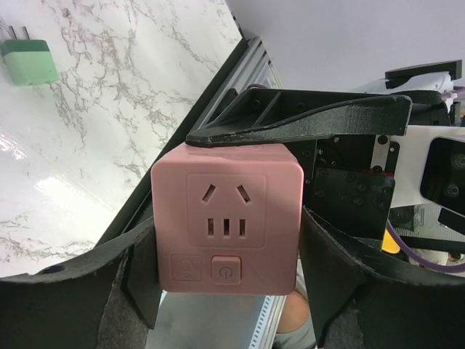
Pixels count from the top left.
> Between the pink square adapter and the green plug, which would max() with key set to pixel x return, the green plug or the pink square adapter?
the pink square adapter
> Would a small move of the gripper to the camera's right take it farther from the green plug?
yes
